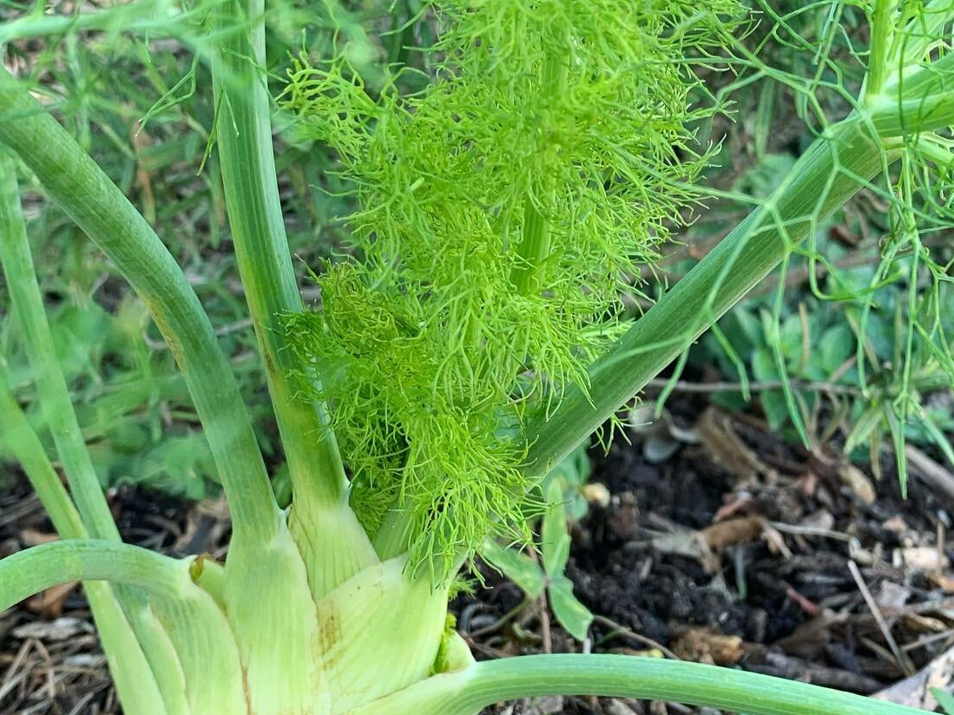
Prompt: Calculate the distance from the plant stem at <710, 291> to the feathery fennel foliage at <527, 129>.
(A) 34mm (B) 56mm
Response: B

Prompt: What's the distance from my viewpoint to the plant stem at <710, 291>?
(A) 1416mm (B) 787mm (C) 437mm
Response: C

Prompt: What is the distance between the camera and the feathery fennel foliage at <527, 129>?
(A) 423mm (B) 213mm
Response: A

